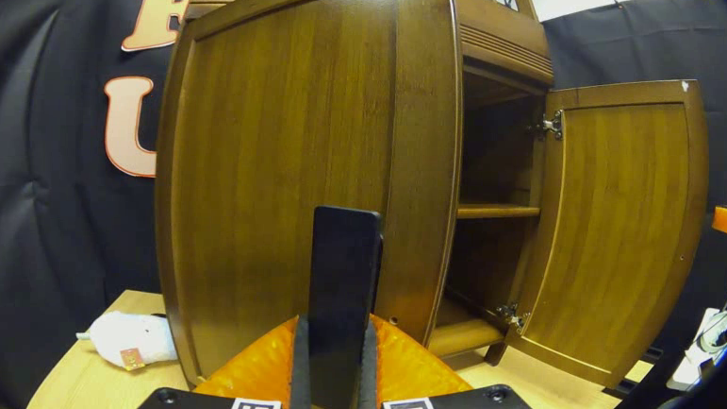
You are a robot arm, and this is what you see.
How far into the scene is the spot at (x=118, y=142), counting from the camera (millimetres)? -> 603 mm
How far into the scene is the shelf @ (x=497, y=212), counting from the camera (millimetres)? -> 411 mm
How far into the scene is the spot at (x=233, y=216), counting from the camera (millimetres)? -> 218 mm
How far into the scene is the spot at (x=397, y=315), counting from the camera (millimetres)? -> 149 mm
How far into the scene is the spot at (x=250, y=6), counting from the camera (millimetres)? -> 187 mm
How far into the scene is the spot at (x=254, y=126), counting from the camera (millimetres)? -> 196 mm
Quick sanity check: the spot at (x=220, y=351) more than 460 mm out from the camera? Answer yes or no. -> no
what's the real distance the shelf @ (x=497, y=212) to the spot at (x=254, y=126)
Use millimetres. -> 356 mm
